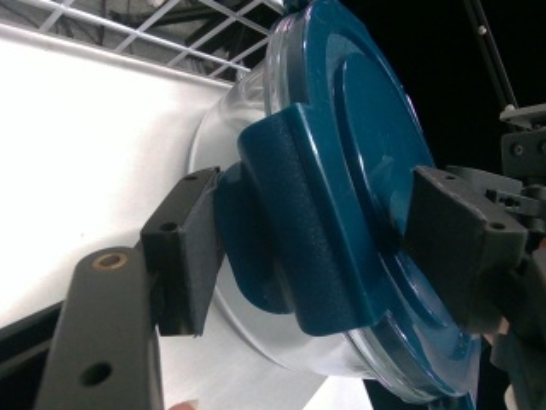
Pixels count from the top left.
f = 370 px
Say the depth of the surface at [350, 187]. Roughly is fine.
9 centimetres

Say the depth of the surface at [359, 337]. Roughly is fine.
9 centimetres

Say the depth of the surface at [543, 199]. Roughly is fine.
16 centimetres

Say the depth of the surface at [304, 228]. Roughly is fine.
8 centimetres

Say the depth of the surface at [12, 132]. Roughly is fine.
10 centimetres

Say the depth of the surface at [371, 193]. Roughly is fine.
10 centimetres

